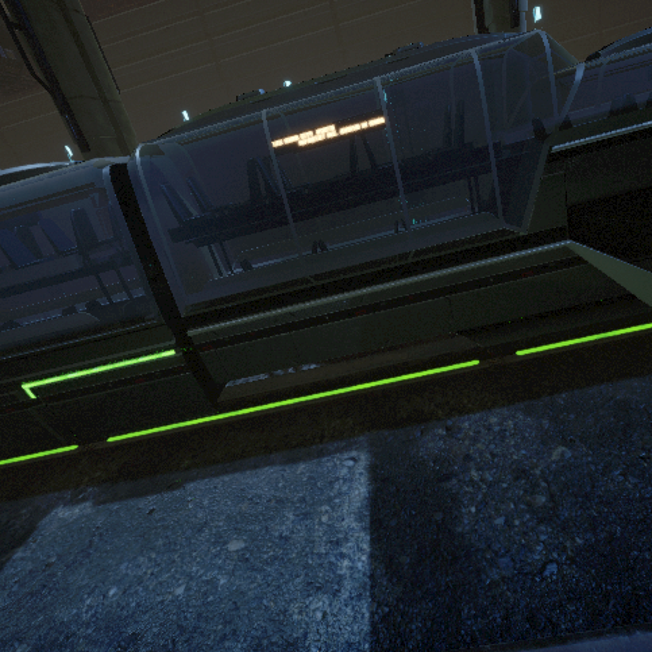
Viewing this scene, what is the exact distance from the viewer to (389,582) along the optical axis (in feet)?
17.7

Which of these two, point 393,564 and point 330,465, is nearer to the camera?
point 393,564

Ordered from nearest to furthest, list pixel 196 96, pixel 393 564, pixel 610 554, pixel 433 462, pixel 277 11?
pixel 610 554 < pixel 393 564 < pixel 433 462 < pixel 277 11 < pixel 196 96

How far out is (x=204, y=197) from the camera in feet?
30.3

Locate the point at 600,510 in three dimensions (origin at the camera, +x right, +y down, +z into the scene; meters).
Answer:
(3.72, 2.51, 5.35)

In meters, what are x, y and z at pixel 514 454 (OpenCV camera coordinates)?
(3.15, 2.15, 6.77)

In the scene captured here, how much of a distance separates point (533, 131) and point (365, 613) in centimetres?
877

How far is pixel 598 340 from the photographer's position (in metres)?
8.74

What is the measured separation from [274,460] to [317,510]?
6.16ft

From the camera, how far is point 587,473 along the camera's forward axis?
5.97m

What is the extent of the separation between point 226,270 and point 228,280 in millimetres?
15452

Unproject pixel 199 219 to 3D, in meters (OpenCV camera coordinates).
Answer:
(-2.17, -1.82, 7.94)

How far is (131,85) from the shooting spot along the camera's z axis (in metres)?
23.3

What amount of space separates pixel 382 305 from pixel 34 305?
28.3ft

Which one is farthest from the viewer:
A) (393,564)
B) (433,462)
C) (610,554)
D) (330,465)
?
(330,465)

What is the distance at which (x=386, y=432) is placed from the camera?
835 cm

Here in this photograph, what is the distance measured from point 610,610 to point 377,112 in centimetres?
716

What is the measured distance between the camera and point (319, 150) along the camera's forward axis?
23449mm

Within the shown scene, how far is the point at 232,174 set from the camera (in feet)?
80.0

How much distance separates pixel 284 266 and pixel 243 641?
18.4 ft

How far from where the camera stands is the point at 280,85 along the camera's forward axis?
74.5 feet

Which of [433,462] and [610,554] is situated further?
[433,462]
